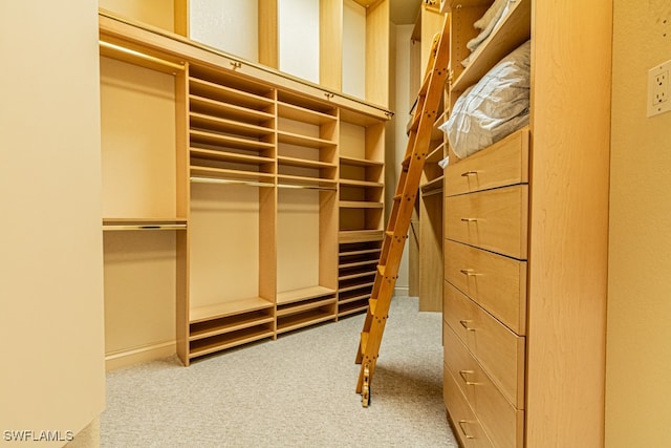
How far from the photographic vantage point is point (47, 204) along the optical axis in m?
0.53

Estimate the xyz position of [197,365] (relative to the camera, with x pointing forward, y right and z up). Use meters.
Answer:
(2.13, -0.94, -0.97)

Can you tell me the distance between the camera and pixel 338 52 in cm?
304

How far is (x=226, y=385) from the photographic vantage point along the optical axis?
1882mm

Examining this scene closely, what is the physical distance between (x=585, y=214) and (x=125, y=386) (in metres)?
2.39

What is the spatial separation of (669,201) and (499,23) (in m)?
0.73

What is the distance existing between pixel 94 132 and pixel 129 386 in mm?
1817

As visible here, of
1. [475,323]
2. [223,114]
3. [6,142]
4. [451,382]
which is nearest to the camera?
[6,142]

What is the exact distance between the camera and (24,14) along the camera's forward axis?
0.49m

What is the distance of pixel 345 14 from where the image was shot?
132 inches

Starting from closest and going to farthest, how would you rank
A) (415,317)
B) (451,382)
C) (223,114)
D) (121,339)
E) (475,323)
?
(475,323), (451,382), (121,339), (223,114), (415,317)

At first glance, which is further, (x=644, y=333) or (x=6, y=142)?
(x=644, y=333)

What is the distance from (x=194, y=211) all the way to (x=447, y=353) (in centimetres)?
201

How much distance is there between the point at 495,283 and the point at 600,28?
777mm

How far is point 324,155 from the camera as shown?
3154 mm

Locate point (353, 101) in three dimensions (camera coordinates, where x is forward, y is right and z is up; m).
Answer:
(3.06, 0.18, 1.20)

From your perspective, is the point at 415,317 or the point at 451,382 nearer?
the point at 451,382

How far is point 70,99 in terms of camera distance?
23.1 inches

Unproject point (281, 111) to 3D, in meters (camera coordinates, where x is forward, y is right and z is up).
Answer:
(2.80, -0.48, 1.01)

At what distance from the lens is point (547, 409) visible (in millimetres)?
858

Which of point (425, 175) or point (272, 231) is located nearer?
point (272, 231)

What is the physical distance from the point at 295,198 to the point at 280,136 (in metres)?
0.63

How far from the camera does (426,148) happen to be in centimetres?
176
